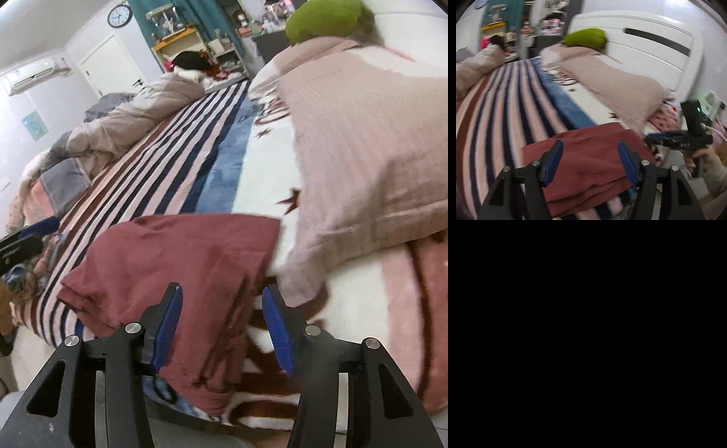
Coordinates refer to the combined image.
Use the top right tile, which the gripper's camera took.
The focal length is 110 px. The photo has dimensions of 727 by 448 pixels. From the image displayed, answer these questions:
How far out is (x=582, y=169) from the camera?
0.189 metres

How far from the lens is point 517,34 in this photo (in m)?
1.588

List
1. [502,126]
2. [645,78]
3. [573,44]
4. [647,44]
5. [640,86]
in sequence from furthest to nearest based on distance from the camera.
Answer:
[573,44] → [647,44] → [645,78] → [640,86] → [502,126]

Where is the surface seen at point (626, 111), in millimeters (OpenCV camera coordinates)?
(123, 3, 372)

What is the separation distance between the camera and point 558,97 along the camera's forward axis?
0.450 metres

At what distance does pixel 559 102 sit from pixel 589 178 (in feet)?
1.044

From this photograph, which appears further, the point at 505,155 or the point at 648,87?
the point at 648,87

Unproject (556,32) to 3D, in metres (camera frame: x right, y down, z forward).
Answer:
(-0.563, -1.269, 1.380)

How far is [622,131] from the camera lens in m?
0.286

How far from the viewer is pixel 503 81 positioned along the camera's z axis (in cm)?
51.9

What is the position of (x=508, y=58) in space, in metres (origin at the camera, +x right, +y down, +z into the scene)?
(-1.286, -0.822, 1.184)

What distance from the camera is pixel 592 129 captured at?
0.995ft

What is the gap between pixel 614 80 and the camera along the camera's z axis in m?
0.494

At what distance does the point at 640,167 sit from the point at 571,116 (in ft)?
1.024

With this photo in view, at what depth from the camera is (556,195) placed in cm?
13.9

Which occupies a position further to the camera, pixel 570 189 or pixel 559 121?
pixel 559 121

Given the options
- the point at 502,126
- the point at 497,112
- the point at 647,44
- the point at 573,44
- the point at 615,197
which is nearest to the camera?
the point at 615,197

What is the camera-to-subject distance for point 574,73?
60.0 cm

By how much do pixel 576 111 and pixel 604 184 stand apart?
0.269 metres

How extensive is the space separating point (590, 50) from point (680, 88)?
703 millimetres

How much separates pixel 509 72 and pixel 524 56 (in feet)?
7.015

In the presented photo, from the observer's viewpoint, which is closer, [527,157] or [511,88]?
[527,157]

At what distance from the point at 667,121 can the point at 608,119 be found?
29.0cm
